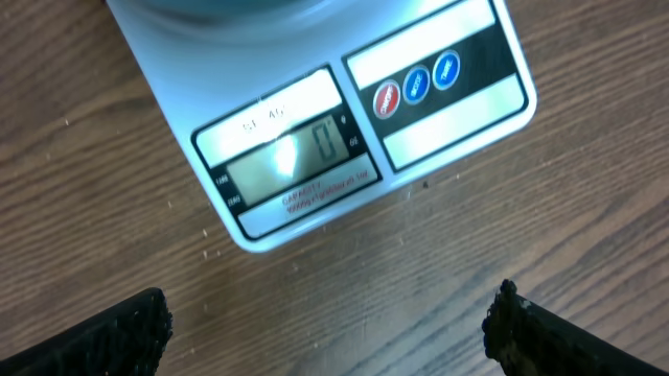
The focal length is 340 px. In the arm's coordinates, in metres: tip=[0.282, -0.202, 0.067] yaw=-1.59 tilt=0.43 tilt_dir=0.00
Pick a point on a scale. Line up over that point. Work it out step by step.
Scale: at (328, 97)
Where the gripper would land: (335, 252)
Offset right in the picture ≈ -0.003 m
Offset up in the picture ≈ 0.071 m
Picture right, in the arm's axes = (cos(yaw), sin(yaw)) = (cos(-1.59), sin(-1.59)) = (-0.019, -1.000)
Picture up, in the arm's axes = (-sin(yaw), cos(yaw)) = (1.000, -0.019)
Move = offset right × picture right + offset up × picture up = -0.003 × (-0.019, -1.000) + 0.071 × (1.000, -0.019) = (0.071, 0.002) m
Target = tip + move = (0.282, -0.202) + (0.071, 0.002) = (0.353, -0.200) m
Distance to move = √(0.071² + 0.002²) = 0.071 m
Lined up before the move (within 0.02 m)? 0.071 ≥ 0.02, so no
